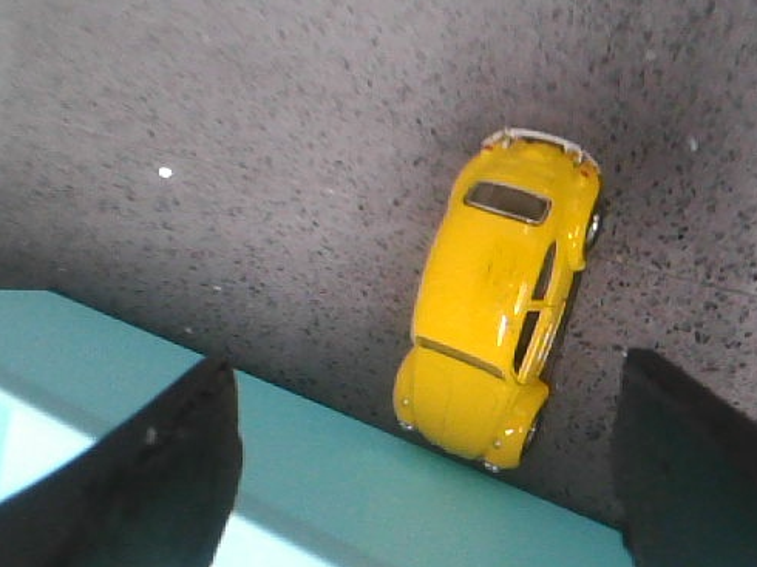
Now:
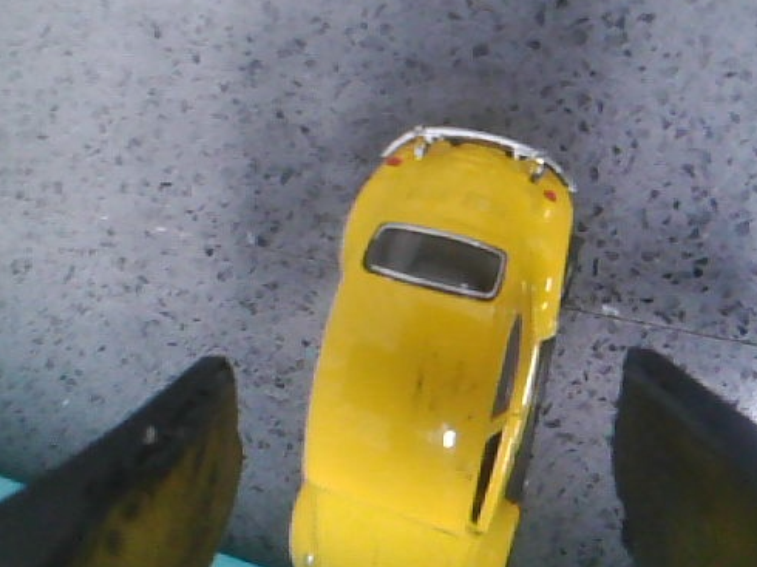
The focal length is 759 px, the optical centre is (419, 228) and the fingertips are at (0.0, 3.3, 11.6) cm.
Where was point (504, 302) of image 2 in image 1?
[546, 230]
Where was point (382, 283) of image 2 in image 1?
[473, 211]
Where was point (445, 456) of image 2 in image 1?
[499, 317]
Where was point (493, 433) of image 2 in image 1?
[532, 310]
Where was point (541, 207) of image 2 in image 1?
[578, 180]
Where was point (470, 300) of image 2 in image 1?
[524, 223]
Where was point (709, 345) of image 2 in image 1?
[685, 285]
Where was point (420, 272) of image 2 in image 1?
[497, 206]
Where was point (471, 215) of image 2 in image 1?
[533, 178]
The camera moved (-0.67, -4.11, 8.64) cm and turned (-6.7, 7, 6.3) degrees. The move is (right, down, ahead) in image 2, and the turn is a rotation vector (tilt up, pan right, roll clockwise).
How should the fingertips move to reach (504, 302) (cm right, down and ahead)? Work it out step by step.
In image 1: (546, 230)
Lens distortion: small
With the camera's turn undone = (546, 230) rotated by (6.7, -7, -6.3) degrees = (447, 133)
Shift in y = 133 - 302 = -169 px
Pixels from centre = 133 - 228 = -95 px
Depth = (focal length × move down - pixels from centre × move ahead) / shift = (759 × (-4.11) - (-95) × 8.64) / (-169) = (-3119.49 - (-820.8)) / (-169) = -2298.69 / (-169) = 13.6 cm
Right of the camera = (x - centre x) × depth / focal length = (504 - 419) × 13.6 / 759 = 1.5 cm
Down from the camera = (y - centre y) × depth / focal length = (302 - 228) × 13.6 / 759 = 1.3 cm
From the fingertips = (right, down, depth) - fingertips = (1.5, 1.3, 13.6) - (0.0, 3.3, 11.6) = (1.5, -2.0, 2.0) cm
Between the fingers? no
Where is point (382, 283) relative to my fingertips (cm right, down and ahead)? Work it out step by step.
In image 1: (473, 211)
Lens distortion: small
With the camera's turn undone = (473, 211) rotated by (6.7, -7, -6.3) degrees = (373, 121)
Shift in y = 121 - 283 = -162 px
Pixels from centre = 121 - 228 = -107 px
Depth = (focal length × move down - pixels from centre × move ahead) / shift = (759 × (-4.11) - (-107) × 8.64) / (-162) = (-3119.49 - (-924.48)) / (-162) = -2195.01 / (-162) = 13.5 cm
Right of the camera = (x - centre x) × depth / focal length = (382 - 419) × 13.5 / 759 = -0.7 cm
Down from the camera = (y - centre y) × depth / focal length = (283 - 228) × 13.5 / 759 = 1.0 cm
From the fingertips = (right, down, depth) - fingertips = (-0.7, 1.0, 13.5) - (0.0, 3.3, 11.6) = (-0.7, -2.3, 1.9) cm
Between the fingers? no
